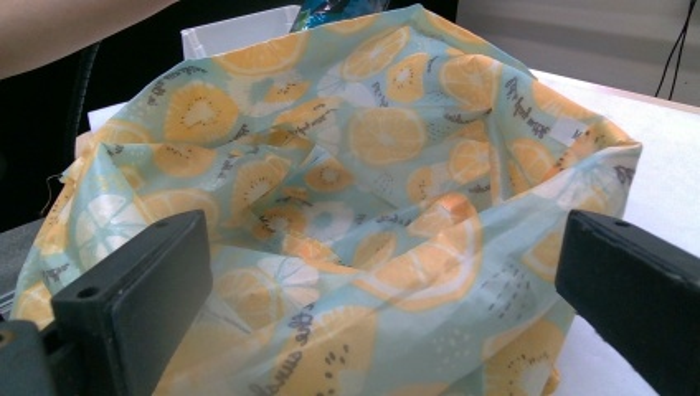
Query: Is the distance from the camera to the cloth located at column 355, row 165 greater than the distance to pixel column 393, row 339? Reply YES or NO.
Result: YES
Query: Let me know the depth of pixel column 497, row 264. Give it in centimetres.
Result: 12.8
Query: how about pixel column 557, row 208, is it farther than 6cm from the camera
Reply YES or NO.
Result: YES
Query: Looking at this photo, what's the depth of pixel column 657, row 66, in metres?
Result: 1.170
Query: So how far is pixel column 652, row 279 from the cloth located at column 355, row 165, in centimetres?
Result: 20.7
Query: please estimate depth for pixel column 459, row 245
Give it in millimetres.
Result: 134
